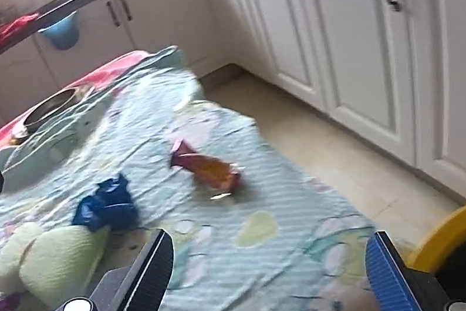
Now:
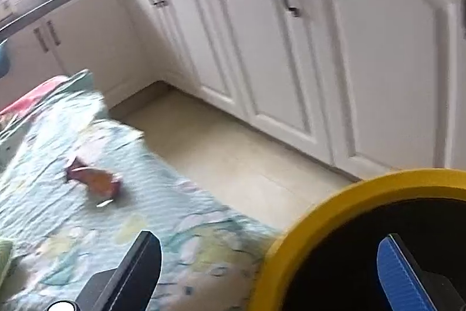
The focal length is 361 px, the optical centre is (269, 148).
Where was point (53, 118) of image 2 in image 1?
[139, 94]
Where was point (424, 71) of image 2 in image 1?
out of view
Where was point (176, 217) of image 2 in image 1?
[314, 219]
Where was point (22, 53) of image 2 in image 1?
[91, 25]
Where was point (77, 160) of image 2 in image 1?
[184, 144]
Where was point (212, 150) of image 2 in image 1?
[286, 139]
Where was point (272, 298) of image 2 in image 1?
out of view
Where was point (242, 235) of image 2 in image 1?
hidden
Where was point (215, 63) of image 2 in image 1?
[298, 51]
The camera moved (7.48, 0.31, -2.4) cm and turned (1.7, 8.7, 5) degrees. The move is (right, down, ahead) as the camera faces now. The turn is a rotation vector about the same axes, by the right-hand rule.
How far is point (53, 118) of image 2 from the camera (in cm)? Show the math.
Match in image 1: (139, 94)
Lens distortion: too large to triangulate
Estimated depth ≈ 52.5 cm
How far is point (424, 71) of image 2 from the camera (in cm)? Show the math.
Match in image 1: out of view, so can't triangulate
Estimated depth ≈ 56.6 cm
